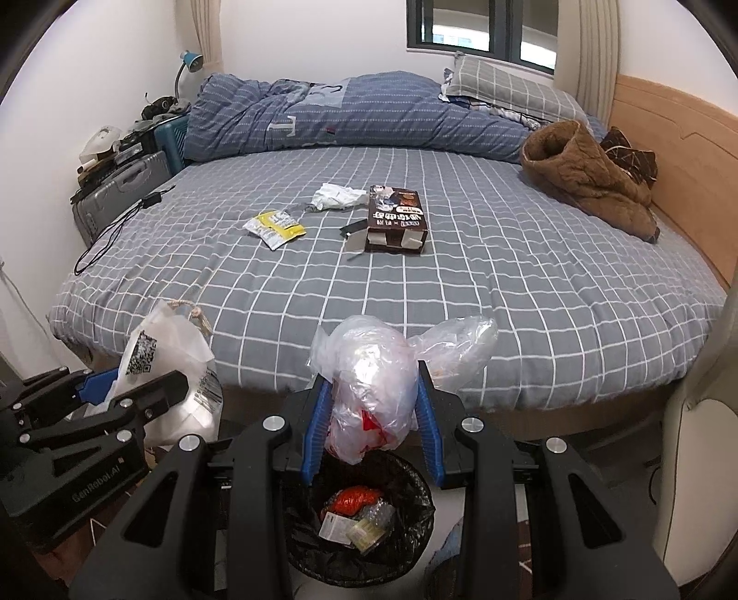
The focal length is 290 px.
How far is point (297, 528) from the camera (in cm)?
40.5
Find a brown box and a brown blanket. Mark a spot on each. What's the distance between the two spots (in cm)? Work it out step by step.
Brown box: pixel (398, 225), depth ≈ 41.3 cm
Brown blanket: pixel (562, 159), depth ≈ 58.7 cm
Offset across the image ≈ 55.5 cm
Depth offset = 58.7 − 41.3 = 17.4 cm
Distance = √(offset across the image² + depth offset²) = √(55.5² + 17.4²) = 58.2 cm
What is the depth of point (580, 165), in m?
0.555
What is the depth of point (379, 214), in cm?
43.3
